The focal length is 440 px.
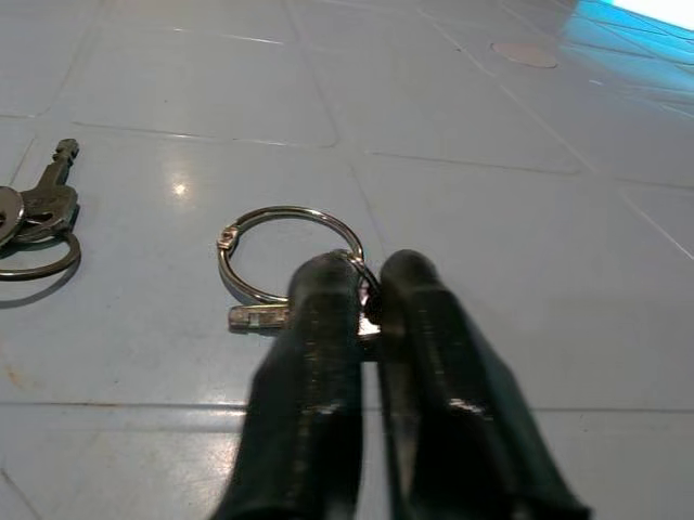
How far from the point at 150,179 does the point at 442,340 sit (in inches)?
4.50

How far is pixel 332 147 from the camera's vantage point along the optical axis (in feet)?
0.57

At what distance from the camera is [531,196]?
173 millimetres

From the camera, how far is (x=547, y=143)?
21.2 centimetres

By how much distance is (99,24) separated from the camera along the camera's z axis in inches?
9.08

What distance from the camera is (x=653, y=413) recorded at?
0.346ft

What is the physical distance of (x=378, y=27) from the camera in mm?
308

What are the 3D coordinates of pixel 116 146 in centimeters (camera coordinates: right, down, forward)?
(-8.0, -3.8, 15.3)

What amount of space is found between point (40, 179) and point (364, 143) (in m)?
0.11

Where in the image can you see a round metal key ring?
(285, 252)

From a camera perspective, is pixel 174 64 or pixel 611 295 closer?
pixel 611 295

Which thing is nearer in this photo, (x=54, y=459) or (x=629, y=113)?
(x=54, y=459)

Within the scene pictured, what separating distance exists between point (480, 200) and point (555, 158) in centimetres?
6.6

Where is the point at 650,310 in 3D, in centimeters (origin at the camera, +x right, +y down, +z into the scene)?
(9.4, 1.7, 13.4)

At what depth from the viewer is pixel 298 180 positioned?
6.06 inches

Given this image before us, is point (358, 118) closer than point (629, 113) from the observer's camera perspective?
Yes

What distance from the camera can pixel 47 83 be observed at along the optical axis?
0.18m

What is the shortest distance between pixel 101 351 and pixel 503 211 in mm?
135
